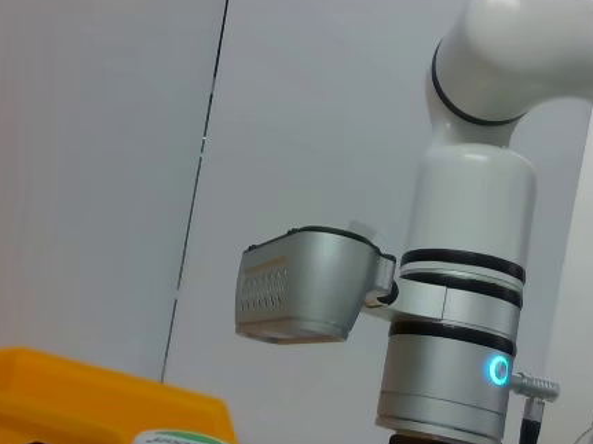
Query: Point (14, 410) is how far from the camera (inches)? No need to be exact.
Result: 19 inches
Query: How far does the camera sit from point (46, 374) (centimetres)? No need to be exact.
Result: 62 centimetres
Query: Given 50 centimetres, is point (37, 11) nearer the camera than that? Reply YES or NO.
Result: NO
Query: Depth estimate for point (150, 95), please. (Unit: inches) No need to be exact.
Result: 33 inches
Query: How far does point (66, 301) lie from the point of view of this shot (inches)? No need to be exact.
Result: 29 inches
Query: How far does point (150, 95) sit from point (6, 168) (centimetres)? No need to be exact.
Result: 23 centimetres
